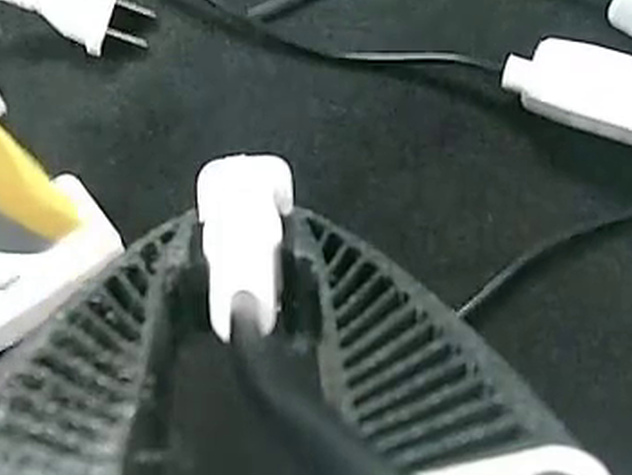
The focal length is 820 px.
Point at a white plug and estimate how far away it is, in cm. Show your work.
Pixel: (241, 213)
Endpoints: (203, 250), (282, 244)
Apparent size = sqrt((282 - 203)^2 + (250 - 244)^2) = 79 px
Physical size: about 1.2 cm
Depth = focal length * physical size / apparent size = 820 * 1.2 / 79 = 12.5 cm
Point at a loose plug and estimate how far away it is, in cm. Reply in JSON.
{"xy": [66, 4], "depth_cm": 26.9}
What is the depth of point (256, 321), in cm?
11.7
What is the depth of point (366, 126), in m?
0.265
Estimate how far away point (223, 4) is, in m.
0.285
